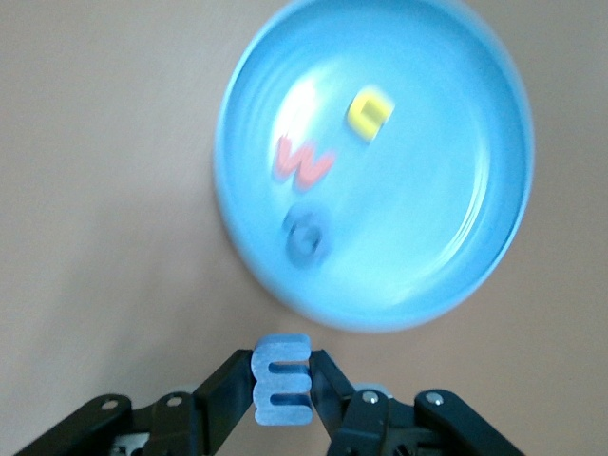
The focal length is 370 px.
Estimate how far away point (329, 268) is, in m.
0.224
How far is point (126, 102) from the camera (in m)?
0.198
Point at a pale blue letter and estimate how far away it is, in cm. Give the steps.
Position in the image: (282, 381)
Edges: (280, 334), (282, 424)
Span in the image = √((282 − 280)² + (424 − 334)²) = 90 px
Real span ≈ 3.7 cm
Distance from the camera = focal length × real span ÷ span in the image = 370 × 3.7 ÷ 90 = 15.2 cm
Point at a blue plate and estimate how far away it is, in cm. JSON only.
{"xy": [380, 161], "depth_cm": 23.0}
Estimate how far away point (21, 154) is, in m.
0.187
